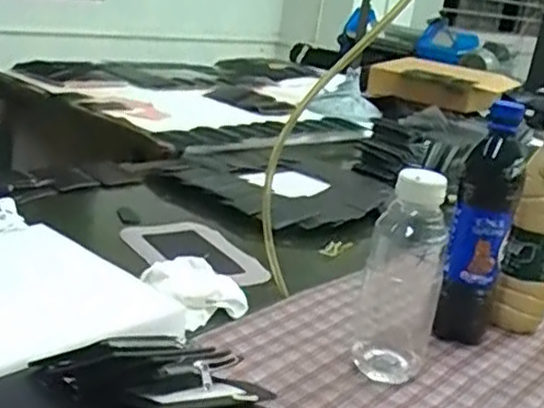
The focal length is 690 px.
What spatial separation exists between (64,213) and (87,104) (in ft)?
1.684

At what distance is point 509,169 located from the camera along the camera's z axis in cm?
64.8

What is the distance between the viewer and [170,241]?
98.6 cm

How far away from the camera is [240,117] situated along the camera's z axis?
1.631 meters

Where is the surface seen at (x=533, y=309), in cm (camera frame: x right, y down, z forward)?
(27.7, 11.2, 72.7)

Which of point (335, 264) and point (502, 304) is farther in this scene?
point (335, 264)

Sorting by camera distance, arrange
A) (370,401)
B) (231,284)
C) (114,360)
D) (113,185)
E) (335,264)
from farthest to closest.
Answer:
(113,185) → (335,264) → (231,284) → (370,401) → (114,360)

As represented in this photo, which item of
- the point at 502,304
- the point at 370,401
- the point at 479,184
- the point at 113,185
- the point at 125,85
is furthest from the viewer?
the point at 125,85

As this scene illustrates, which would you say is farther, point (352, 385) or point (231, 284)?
point (231, 284)

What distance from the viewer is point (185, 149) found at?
1310 millimetres

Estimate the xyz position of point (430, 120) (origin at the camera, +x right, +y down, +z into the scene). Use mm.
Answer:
(394, -208, 1714)

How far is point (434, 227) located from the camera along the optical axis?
57.3 centimetres

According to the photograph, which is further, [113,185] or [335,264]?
[113,185]

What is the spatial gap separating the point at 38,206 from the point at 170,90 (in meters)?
0.695

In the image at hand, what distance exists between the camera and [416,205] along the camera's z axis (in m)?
0.569

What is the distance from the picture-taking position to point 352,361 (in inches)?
24.84

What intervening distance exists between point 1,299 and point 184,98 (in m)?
1.031

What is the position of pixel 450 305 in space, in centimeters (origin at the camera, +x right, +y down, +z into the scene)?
(17.6, 10.0, 67.9)

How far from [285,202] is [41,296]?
1.530ft

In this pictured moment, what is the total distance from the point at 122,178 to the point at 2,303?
461 millimetres

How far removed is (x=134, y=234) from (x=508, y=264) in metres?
0.500

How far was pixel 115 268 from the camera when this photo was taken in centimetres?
73.0

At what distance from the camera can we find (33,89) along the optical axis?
1646 mm
